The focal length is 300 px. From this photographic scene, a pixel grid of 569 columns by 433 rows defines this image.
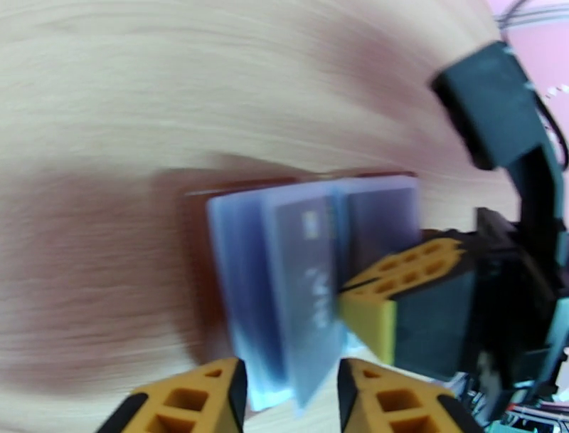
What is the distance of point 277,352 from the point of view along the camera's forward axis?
117 mm

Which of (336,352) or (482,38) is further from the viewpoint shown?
(482,38)

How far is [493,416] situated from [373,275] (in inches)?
3.82

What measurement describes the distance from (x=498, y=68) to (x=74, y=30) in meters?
0.169

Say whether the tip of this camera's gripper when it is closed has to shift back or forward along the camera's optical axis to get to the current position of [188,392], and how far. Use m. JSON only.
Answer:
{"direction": "back", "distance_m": 0.021}

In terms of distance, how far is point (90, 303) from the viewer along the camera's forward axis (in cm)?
9.3

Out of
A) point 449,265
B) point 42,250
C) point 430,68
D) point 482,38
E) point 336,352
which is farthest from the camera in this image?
point 482,38

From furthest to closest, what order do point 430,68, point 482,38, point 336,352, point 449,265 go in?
1. point 482,38
2. point 430,68
3. point 336,352
4. point 449,265

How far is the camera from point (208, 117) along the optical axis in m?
0.118

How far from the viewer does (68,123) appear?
0.085 metres

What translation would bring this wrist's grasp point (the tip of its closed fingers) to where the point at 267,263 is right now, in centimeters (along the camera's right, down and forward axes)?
(-1.0, -3.3, 2.3)

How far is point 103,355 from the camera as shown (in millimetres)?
94

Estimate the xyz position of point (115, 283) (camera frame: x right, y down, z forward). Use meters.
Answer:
(-0.066, 0.024, 0.099)

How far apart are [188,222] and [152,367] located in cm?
6.5

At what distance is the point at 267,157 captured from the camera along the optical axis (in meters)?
0.134

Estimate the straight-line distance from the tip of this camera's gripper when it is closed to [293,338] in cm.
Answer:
2.2

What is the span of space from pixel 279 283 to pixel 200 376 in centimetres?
4.4

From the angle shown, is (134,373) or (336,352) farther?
(336,352)

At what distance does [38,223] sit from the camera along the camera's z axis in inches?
3.17

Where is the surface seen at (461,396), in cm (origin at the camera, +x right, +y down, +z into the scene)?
(23.5, 23.5, 29.5)

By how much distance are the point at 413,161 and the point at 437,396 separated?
0.558ft

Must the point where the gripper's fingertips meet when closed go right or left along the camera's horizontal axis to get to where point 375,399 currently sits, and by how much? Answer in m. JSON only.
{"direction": "right", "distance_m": 0.020}

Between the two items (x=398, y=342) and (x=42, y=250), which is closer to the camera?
(x=42, y=250)

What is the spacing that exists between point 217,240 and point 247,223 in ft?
0.042

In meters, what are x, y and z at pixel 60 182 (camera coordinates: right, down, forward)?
(-0.085, -0.015, 0.085)

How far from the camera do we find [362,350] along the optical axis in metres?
0.173

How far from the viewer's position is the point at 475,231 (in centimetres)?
14.4
